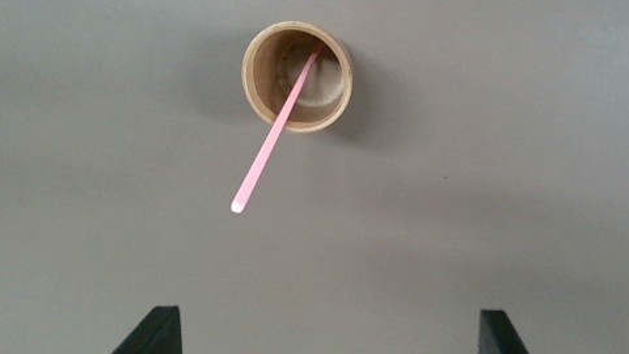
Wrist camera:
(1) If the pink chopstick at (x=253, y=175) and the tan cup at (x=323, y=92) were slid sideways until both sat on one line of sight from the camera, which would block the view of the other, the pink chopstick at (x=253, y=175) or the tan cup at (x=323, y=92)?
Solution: the pink chopstick
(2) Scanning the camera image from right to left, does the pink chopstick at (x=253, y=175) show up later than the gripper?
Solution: yes
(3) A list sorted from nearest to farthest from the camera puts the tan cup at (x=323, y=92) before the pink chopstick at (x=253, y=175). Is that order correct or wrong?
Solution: wrong
